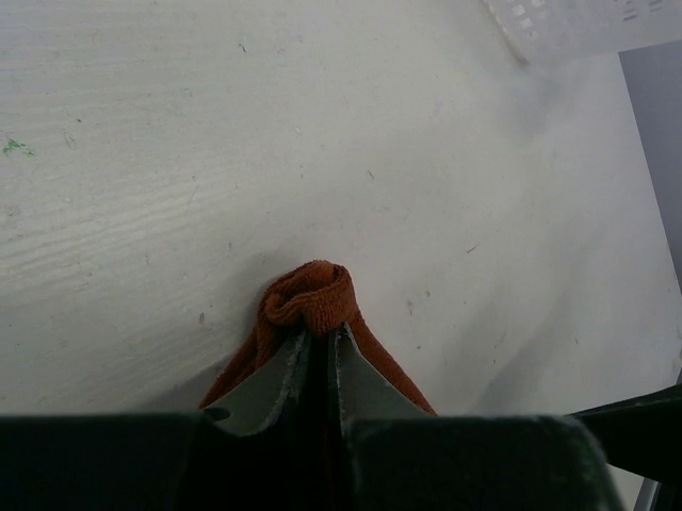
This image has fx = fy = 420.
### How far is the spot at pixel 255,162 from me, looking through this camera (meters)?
approx. 0.157 m

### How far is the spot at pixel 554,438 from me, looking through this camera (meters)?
approx. 0.032 m

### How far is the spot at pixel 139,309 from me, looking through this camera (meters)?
approx. 0.125 m

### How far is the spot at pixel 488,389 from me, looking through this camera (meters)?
approx. 0.232 m

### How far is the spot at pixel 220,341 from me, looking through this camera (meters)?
approx. 0.139 m

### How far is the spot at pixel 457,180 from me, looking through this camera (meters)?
approx. 0.238 m

